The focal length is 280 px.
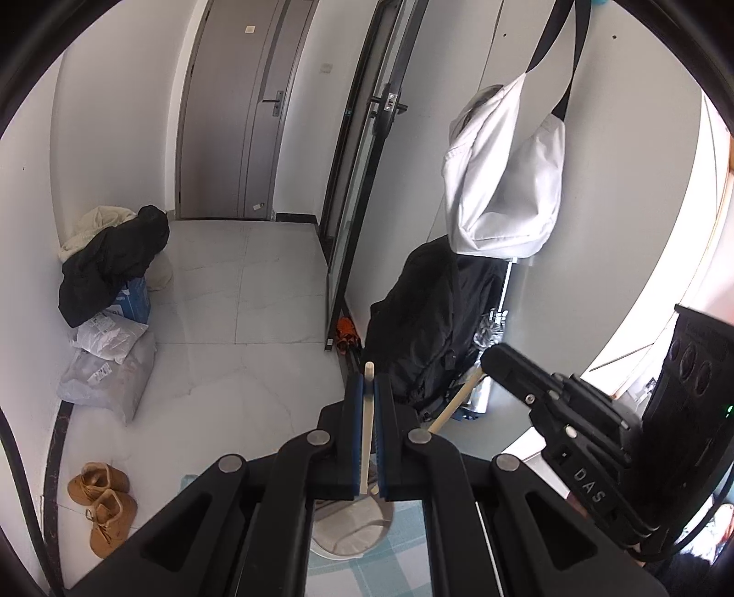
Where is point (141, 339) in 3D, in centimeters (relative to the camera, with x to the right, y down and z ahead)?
(-88.5, 10.2, 84.9)

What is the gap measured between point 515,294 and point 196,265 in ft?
5.543

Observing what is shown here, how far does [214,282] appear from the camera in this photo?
55.56 inches

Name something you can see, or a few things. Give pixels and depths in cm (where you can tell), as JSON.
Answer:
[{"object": "grey door", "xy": [239, 115], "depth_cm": 158.8}, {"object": "white bag", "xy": [505, 184], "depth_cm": 38.5}, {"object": "blue checked cloth", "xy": [399, 567]}, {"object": "dark jacket", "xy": [427, 322], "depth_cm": 47.1}, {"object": "pale wooden chopstick", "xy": [367, 427]}]

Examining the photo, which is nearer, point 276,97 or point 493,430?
point 493,430

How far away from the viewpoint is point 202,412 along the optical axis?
83.2cm

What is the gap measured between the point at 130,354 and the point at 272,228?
5.230 feet

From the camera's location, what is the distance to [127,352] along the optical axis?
2.473 feet

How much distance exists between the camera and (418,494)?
0.215ft

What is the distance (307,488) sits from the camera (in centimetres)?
6.2

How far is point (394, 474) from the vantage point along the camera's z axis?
0.067 m

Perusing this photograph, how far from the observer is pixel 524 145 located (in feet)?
1.163

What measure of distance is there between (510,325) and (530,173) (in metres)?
0.272

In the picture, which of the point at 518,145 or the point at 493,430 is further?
the point at 493,430

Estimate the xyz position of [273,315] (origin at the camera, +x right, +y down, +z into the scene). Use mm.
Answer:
(-451, 12, 1323)

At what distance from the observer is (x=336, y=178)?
1900mm

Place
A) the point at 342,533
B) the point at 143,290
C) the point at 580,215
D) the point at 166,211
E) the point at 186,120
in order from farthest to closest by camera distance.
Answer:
the point at 166,211 → the point at 186,120 → the point at 143,290 → the point at 580,215 → the point at 342,533

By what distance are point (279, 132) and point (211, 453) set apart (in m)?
2.123
